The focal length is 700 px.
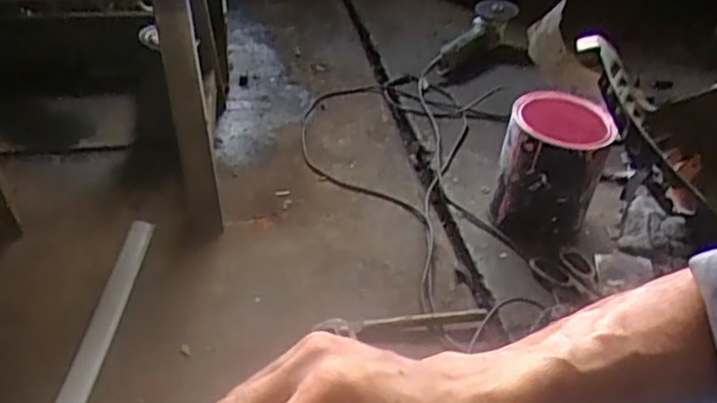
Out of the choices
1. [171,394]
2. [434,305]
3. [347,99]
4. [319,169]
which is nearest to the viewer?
[171,394]

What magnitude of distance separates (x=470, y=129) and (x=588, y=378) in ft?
3.303

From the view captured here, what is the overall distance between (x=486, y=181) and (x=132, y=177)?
593mm

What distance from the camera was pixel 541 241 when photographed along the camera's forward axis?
110.7cm

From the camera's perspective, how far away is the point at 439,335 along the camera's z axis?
97.1 centimetres

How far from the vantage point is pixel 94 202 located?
106.2 centimetres

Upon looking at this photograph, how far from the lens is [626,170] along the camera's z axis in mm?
1244

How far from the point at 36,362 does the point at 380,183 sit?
614mm

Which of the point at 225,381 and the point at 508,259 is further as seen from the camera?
the point at 508,259

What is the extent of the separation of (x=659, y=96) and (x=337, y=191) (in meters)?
0.758

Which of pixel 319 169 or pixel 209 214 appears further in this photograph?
pixel 319 169

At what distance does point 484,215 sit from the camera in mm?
1175

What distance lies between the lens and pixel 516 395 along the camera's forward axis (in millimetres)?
326

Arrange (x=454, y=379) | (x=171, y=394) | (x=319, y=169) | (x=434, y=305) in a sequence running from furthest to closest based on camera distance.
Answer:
(x=319, y=169)
(x=434, y=305)
(x=171, y=394)
(x=454, y=379)

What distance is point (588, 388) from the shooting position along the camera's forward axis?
36.0cm

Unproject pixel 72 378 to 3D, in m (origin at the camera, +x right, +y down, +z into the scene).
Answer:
(-0.411, 0.253, 1.004)

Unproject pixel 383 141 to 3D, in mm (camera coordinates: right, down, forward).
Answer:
(48, -116, 1340)

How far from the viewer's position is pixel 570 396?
35.5 cm

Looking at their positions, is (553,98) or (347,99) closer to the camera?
(553,98)

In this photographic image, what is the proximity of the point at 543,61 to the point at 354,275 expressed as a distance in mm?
621

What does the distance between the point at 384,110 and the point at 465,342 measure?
1.978ft

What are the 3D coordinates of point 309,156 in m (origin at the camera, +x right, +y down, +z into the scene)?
(-0.090, -0.083, 1.291)

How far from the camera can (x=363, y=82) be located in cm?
154.5
